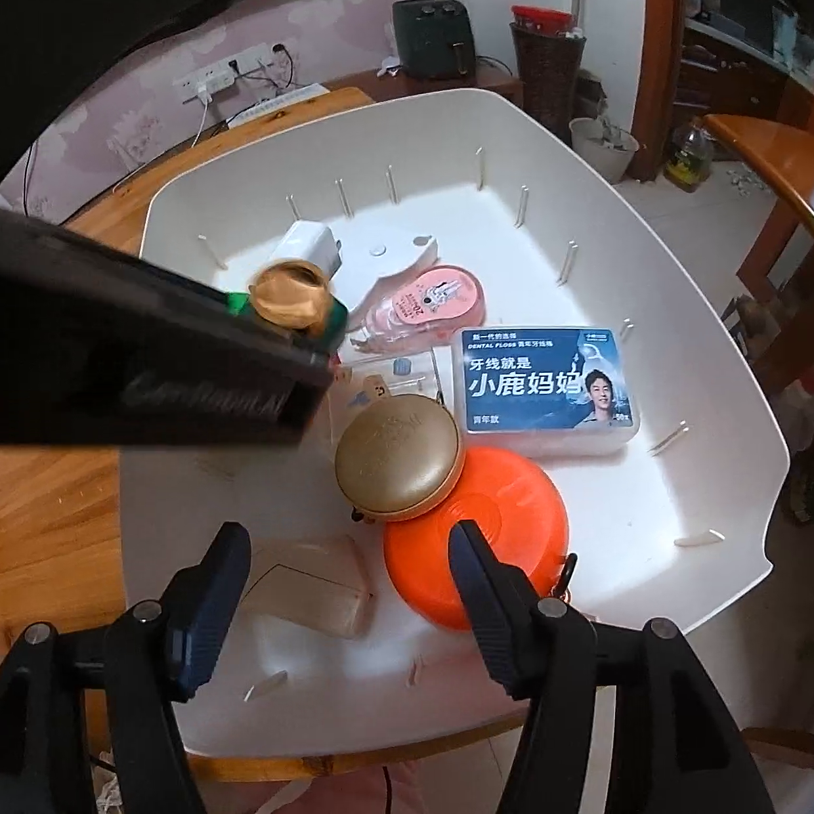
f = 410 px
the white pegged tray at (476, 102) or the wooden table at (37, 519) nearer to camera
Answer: The white pegged tray.
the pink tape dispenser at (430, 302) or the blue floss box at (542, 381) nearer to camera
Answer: The blue floss box.
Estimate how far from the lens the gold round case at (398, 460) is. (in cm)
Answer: 14.5 cm.
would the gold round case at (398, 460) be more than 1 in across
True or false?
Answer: True.
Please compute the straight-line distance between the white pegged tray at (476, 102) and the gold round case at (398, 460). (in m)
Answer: 0.247 m.
